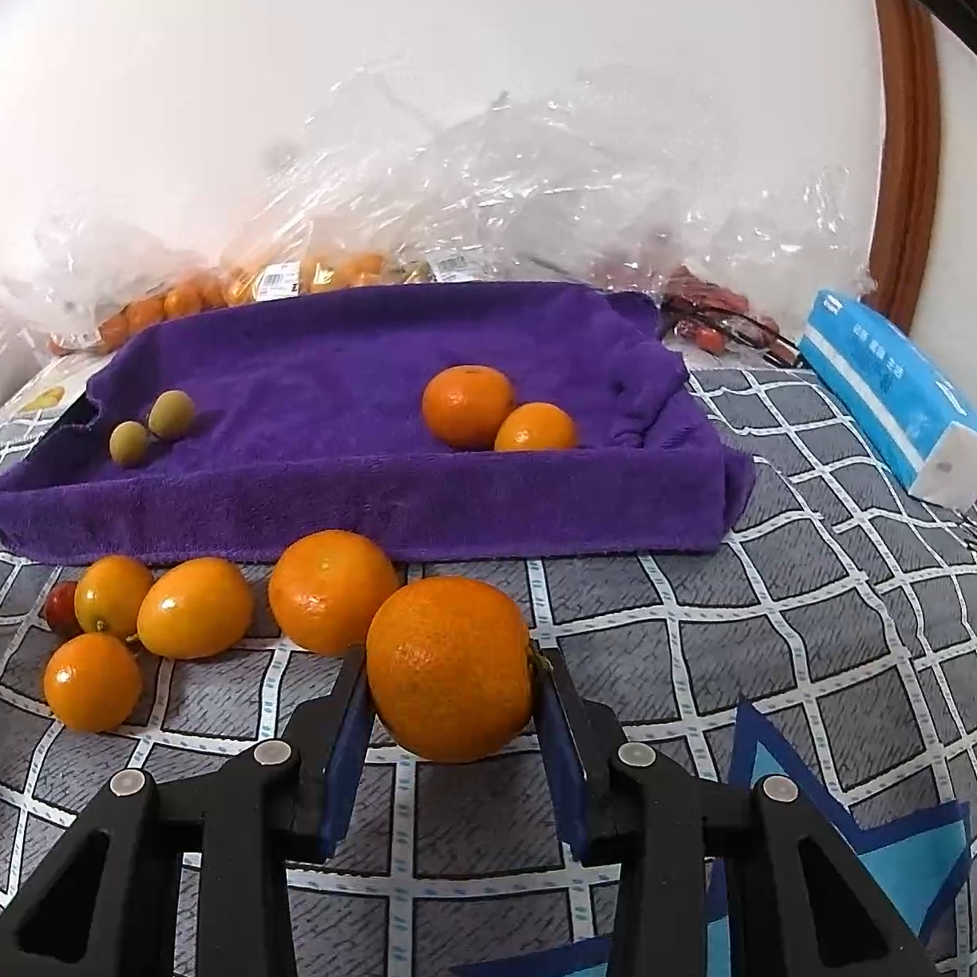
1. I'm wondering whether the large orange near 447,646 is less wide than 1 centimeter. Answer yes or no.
No.
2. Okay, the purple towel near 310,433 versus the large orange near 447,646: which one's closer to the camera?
The large orange.
